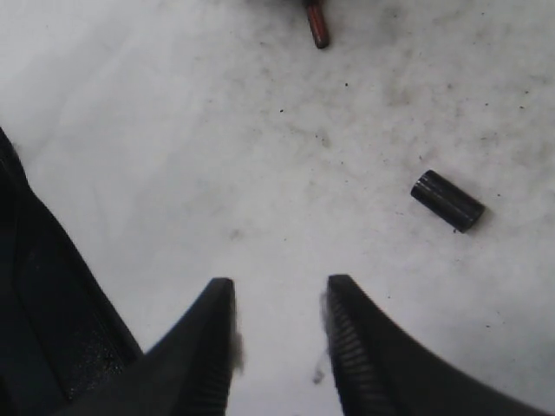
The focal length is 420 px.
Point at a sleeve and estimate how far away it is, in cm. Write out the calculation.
Pixel: (447, 201)
Edges: (437, 214), (457, 187)
Size in the image = √((457 - 437)² + (214 - 187)²) = 34 px
Physical size ≈ 1.7 cm
Depth = focal length × physical size / size in the image = 420 × 1.7 / 34 = 21.0 cm
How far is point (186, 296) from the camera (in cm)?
30.7
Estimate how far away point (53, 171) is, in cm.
39.2
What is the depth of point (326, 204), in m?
0.266
